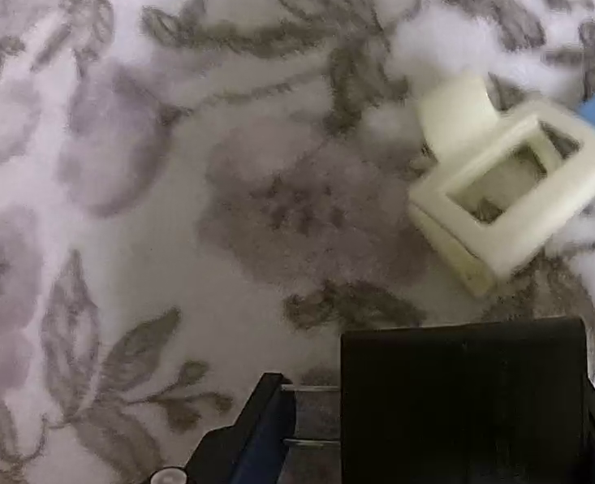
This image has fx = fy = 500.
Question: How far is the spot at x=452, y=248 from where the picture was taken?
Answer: approximately 0.119 meters

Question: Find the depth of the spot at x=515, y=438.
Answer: approximately 0.085 meters

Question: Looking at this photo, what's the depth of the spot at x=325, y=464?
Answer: approximately 0.127 meters

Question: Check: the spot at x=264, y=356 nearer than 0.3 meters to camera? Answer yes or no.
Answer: yes

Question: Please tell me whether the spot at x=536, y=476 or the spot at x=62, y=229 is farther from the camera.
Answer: the spot at x=62, y=229

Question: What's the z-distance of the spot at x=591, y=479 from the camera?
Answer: approximately 0.076 meters

